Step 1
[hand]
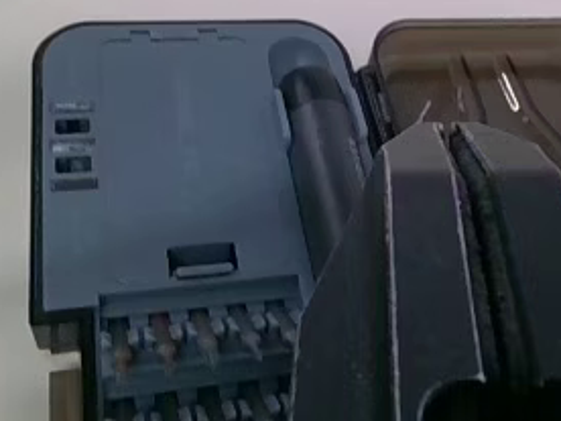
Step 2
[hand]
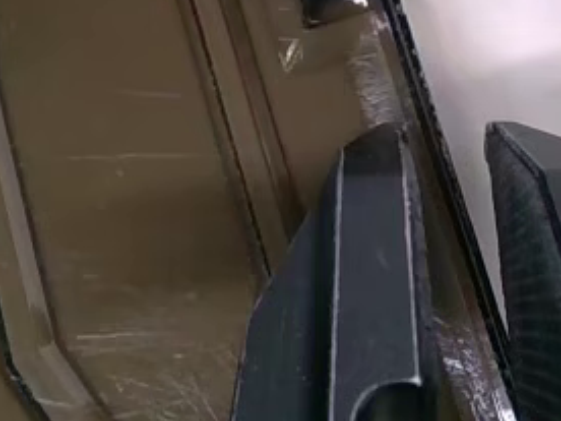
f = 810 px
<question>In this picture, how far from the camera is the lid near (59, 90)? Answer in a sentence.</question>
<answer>The distance between the lens and the lid near (59, 90) is 10.6 cm.</answer>
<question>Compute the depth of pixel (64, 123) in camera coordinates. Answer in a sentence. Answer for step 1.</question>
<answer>The camera is separated from pixel (64, 123) by 18.8 cm.</answer>
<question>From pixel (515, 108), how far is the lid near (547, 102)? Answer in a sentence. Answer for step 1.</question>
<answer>The actual distance between pixel (515, 108) and the lid near (547, 102) is close to 1.2 cm.</answer>
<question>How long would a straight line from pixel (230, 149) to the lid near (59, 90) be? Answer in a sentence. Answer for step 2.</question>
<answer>A string stretched from pixel (230, 149) to the lid near (59, 90) would measure 2.4 cm.</answer>
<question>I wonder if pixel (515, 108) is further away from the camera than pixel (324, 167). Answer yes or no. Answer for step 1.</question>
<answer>yes</answer>
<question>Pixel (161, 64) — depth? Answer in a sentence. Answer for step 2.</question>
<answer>The estimated depth of pixel (161, 64) from the camera is 10.7 cm.</answer>
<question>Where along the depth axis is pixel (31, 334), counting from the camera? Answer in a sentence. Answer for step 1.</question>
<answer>Relative to the camera, pixel (31, 334) sits at a depth of 17.4 cm.</answer>
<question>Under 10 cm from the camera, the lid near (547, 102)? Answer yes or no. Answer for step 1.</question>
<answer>no</answer>
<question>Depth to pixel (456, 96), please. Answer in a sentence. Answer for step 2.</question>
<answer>The range from the camera to pixel (456, 96) is 10.7 cm.</answer>
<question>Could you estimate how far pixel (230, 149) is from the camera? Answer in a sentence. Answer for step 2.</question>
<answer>Pixel (230, 149) is at a depth of 10.5 cm.</answer>
